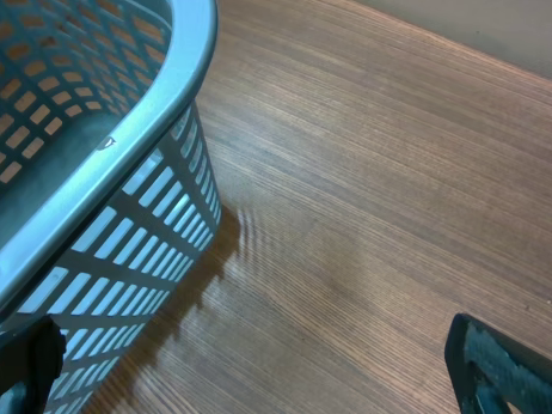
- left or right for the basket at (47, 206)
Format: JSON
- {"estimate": "left"}
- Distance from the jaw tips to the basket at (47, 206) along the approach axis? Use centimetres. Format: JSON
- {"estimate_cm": 5.7}
